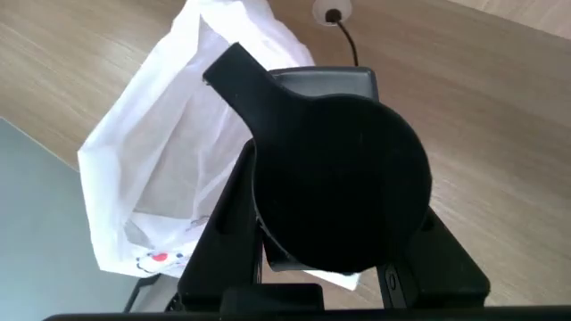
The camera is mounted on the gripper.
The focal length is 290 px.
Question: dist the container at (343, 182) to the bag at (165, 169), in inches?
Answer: Around 14.7 inches.

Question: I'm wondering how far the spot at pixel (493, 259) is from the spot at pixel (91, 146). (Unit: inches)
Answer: Around 18.4 inches.

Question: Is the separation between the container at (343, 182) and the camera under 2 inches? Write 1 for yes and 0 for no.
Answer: 0

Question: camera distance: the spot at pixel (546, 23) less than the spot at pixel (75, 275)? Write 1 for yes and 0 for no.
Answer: 1

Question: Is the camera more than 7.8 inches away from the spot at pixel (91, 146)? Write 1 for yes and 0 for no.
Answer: 1

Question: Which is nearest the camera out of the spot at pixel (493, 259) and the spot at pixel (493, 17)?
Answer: The spot at pixel (493, 259).

